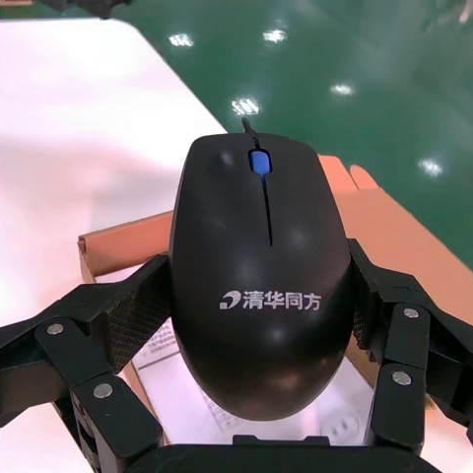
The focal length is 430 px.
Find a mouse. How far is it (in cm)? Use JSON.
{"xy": [258, 236], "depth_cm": 12.7}
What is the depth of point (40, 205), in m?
0.405
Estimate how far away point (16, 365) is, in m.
0.096
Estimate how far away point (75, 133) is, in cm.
49.0
